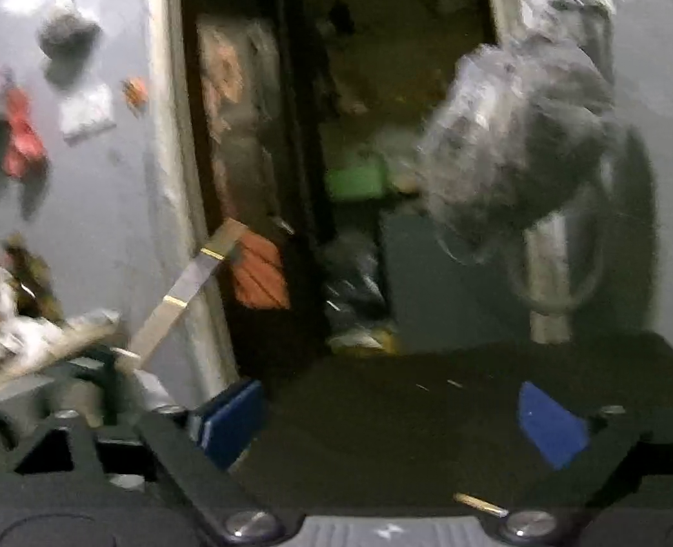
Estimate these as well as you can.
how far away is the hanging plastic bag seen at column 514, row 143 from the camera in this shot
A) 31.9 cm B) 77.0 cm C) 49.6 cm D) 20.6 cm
C
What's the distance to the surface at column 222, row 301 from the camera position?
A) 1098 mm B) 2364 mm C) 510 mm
A
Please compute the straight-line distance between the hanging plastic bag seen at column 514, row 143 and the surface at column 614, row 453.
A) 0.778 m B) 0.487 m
B
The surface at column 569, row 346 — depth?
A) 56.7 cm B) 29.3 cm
A
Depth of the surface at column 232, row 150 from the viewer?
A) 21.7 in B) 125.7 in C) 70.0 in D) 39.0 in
C
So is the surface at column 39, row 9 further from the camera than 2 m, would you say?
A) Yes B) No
B
